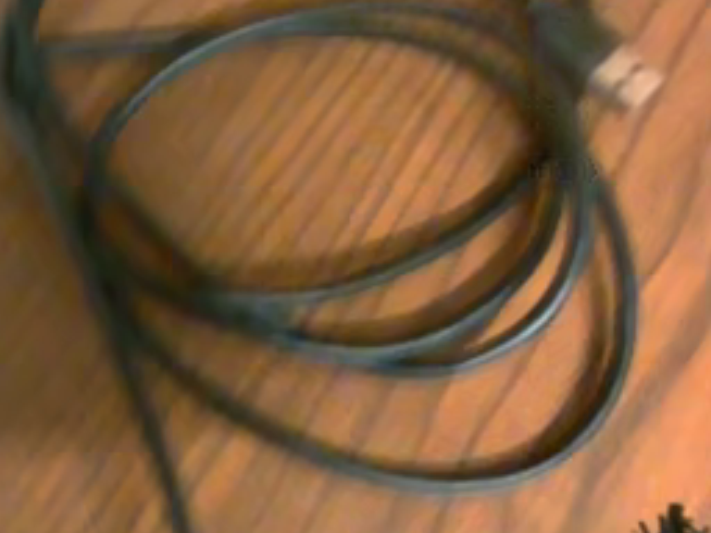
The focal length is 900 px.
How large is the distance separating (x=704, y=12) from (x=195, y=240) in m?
0.146

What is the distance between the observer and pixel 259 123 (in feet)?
0.760

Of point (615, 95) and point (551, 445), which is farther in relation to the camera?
point (615, 95)

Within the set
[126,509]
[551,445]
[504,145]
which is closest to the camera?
[126,509]

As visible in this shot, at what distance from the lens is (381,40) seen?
0.245 m

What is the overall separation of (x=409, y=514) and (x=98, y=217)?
0.102 metres

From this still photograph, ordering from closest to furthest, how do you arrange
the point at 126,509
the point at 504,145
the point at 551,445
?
the point at 126,509, the point at 551,445, the point at 504,145

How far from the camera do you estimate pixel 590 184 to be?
0.780 feet

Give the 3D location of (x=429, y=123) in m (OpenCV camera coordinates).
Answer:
(0.017, -0.036, 0.239)

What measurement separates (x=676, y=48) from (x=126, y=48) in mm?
142

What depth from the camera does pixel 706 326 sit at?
0.233 meters

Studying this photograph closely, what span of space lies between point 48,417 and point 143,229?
0.052 meters

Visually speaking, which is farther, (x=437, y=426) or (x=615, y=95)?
(x=615, y=95)

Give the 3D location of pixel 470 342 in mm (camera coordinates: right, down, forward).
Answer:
(26, 18, 222)

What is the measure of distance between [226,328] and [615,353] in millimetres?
91

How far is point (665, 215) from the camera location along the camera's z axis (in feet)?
0.790

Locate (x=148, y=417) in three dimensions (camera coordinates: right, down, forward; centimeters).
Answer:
(-4.8, 3.5, 20.3)

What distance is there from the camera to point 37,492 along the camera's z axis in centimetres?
19.3

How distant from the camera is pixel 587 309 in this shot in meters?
0.230

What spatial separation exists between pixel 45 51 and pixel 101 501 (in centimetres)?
11.7

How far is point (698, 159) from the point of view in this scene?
24.7cm

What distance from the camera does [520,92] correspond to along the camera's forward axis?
0.246 meters

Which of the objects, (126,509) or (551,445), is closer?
(126,509)
